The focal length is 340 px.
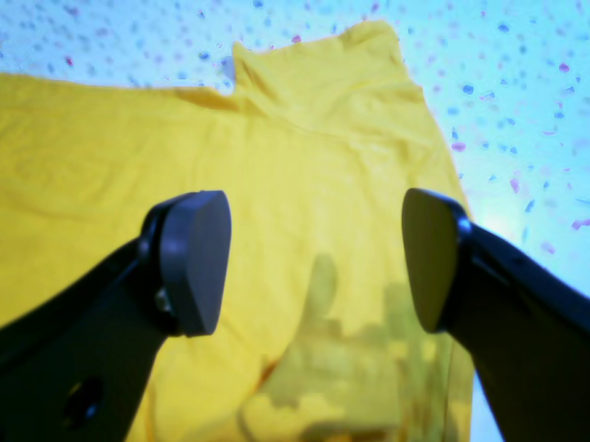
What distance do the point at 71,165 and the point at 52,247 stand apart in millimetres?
88

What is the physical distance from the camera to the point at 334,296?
27.6 centimetres

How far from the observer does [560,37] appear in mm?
374

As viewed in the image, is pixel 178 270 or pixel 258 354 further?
pixel 258 354

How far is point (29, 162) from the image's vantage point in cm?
35.4

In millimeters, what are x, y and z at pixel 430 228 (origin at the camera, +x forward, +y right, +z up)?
(92, 38, -2)

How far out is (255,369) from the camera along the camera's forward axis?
0.851 ft

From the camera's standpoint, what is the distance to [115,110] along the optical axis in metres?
0.376

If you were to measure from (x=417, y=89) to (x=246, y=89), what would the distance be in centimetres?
18.7

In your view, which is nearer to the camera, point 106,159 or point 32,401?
point 32,401

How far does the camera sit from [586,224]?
0.937 ft

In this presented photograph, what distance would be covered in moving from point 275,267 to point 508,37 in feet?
1.242

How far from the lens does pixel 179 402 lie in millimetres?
253

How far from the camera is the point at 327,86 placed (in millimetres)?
371

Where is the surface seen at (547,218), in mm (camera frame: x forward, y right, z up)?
(291, 227, 3)

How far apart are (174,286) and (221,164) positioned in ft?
0.893

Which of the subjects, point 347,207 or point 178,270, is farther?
point 347,207

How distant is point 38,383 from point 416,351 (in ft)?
0.831

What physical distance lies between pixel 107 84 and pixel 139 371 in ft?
1.341

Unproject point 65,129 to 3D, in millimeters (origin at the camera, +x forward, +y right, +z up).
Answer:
(369, -244, 98)

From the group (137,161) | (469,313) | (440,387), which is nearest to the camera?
(469,313)

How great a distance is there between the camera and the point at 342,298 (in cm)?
27.5

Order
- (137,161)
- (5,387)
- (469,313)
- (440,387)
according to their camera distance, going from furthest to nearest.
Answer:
(137,161), (440,387), (469,313), (5,387)
